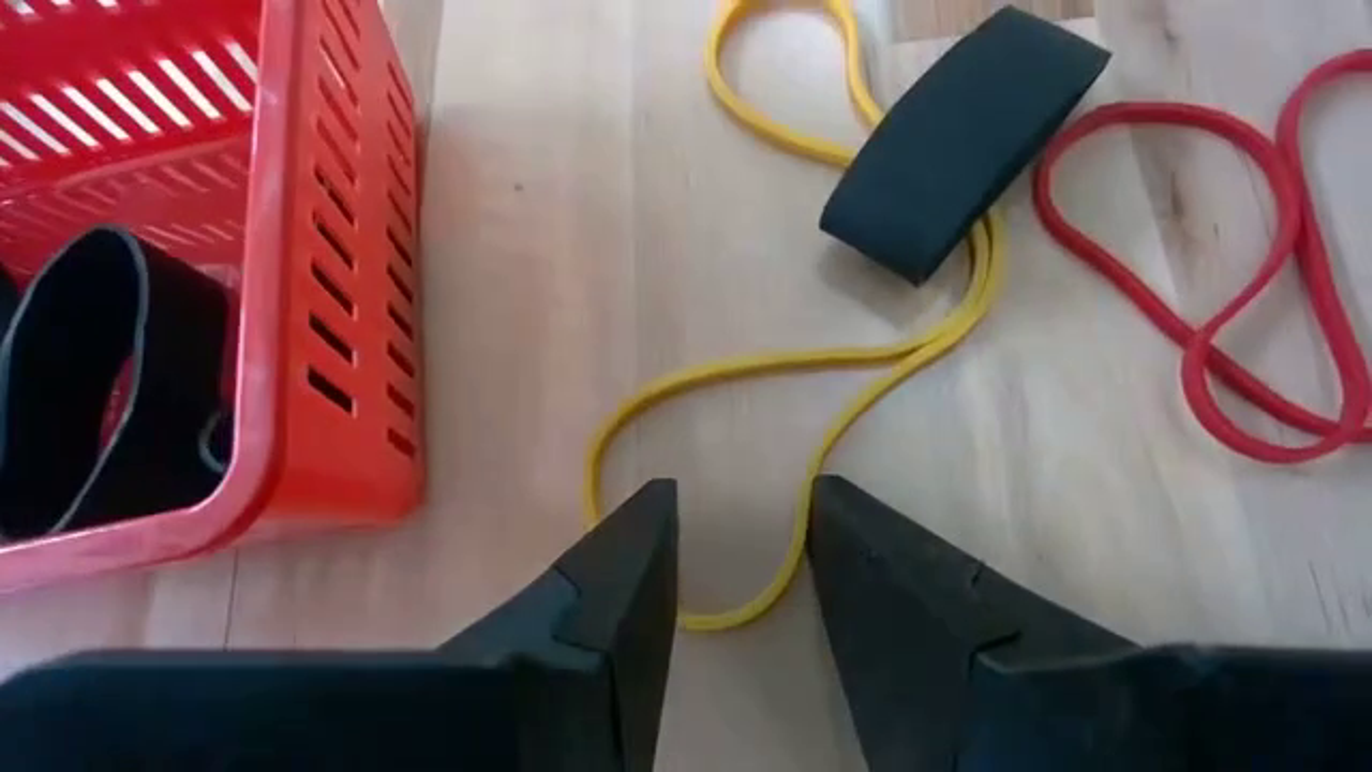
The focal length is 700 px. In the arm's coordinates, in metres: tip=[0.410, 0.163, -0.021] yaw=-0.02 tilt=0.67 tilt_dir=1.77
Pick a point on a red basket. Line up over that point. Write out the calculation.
Red basket: pixel (322, 279)
Where the gripper would land: (754, 513)
Gap right in the picture ≈ -0.048 m
Gap up in the picture ≈ 0.024 m
Picture right, in the arm's axes = (cos(yaw), sin(yaw)) = (cos(-0.02), sin(-0.02)) = (1.000, -0.020)
Picture up, in the arm's axes = (-sin(yaw), cos(yaw)) = (0.020, 1.000)
Move = gap right × picture right + gap up × picture up = -0.048 × (1.000, -0.020) + 0.024 × (0.020, 1.000) = (-0.048, 0.025) m
Target = tip + move = (0.410, 0.163) + (-0.048, 0.025) = (0.362, 0.188) m
Distance to move = √((-0.048)² + 0.025²) = 0.054 m
Already lined up (within 0.02 m)? 0.054 ≥ 0.02, so no
